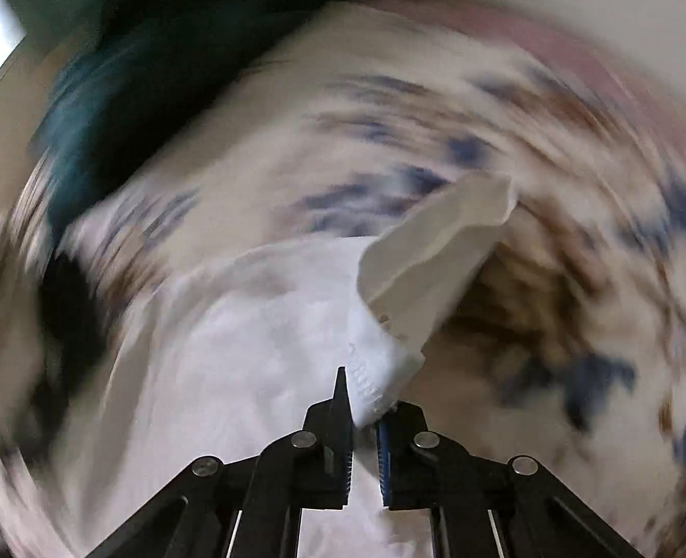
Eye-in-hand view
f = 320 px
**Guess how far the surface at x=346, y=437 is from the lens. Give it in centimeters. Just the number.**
7.9

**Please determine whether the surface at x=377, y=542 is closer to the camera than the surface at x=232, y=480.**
No

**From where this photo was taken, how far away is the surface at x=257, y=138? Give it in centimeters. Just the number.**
24.4

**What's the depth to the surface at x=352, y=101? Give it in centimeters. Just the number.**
22.8

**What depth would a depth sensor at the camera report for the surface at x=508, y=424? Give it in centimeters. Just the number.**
11.2

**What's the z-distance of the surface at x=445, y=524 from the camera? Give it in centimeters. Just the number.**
4.5

